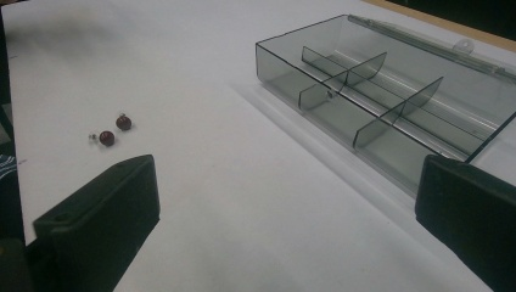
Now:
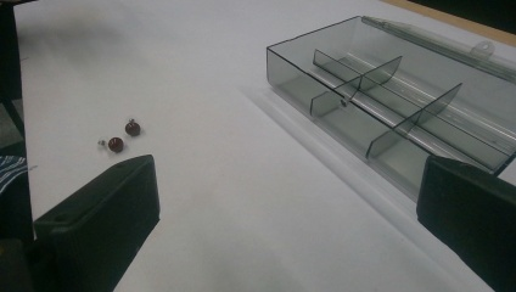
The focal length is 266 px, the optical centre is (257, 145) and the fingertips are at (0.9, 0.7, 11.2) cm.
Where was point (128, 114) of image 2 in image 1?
[119, 109]
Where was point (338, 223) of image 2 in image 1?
[328, 211]
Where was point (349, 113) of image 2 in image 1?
[337, 106]
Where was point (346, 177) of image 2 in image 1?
[334, 166]
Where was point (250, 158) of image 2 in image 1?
[240, 150]
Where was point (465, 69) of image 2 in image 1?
[446, 64]
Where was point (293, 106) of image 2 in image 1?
[283, 101]
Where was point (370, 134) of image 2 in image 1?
[356, 125]
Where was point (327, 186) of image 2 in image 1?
[317, 176]
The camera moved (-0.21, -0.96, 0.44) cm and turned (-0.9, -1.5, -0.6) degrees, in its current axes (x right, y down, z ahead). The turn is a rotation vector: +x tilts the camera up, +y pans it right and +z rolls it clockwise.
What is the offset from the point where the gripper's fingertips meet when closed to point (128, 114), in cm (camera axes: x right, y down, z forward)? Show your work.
In image 1: (119, 109)
Lens distortion: small
Without the rotation = (119, 109) rotated by (0.9, 1.5, 0.6) degrees = (128, 104)
Parallax in y = 104 - 114 = -10 px
Pixels from centre = 104 - 145 = -41 px
Depth = (focal length · move down - pixels from centre · move ahead) / parallax = (266 · (-0.96) - (-41) · 0.44) / (-10) = (-255.36 - (-18.04)) / (-10) = -237.32 / (-10) = 23.7 cm
Right of the camera = (x - centre x) · depth / focal length = (128 - 257) · 23.7 / 266 = -11.5 cm
Down from the camera = (y - centre y) · depth / focal length = (114 - 145) · 23.7 / 266 = -2.8 cm
From the fingertips = (right, down, depth) - fingertips = (-11.5, -2.8, 23.7) - (0.9, 0.7, 11.2) = (-12.4, -3.5, 12.5) cm
Would closing now pinch that exact spot? no
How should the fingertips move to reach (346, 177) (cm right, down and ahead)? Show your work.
In image 1: (334, 166)
Lens distortion: small
Without the rotation = (334, 166) rotated by (0.9, 1.5, 0.6) degrees = (341, 163)
Parallax in y = 163 - 177 = -14 px
Pixels from centre = 163 - 145 = 18 px
Depth = (focal length · move down - pixels from centre · move ahead) / parallax = (266 · (-0.96) - 18 · 0.44) / (-14) = (-255.36 - 7.92) / (-14) = -263.28 / (-14) = 18.8 cm
Right of the camera = (x - centre x) · depth / focal length = (346 - 257) · 18.8 / 266 = 6.3 cm
Down from the camera = (y - centre y) · depth / focal length = (177 - 145) · 18.8 / 266 = 2.3 cm
From the fingertips = (right, down, depth) - fingertips = (6.3, 2.3, 18.8) - (0.9, 0.7, 11.2) = (5.4, 1.6, 7.6) cm
Would closing now pinch that exact spot? no
